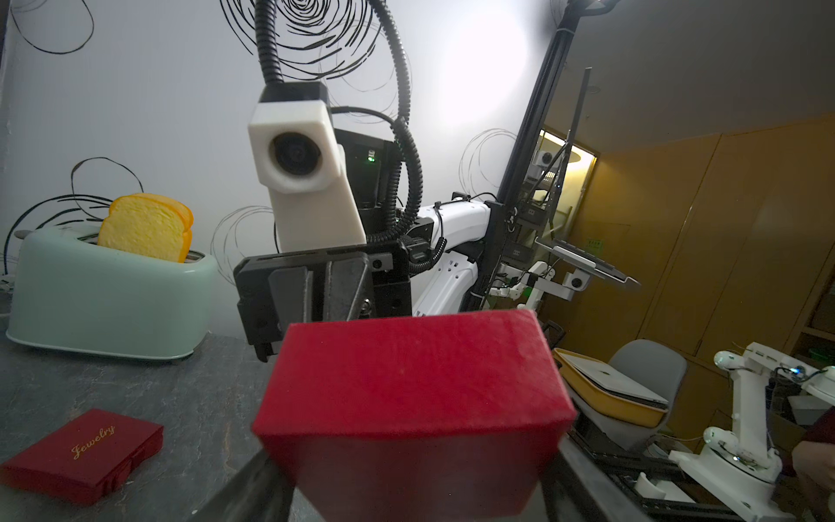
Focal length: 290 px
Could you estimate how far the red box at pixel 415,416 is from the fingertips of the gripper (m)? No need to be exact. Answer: roughly 0.03 metres
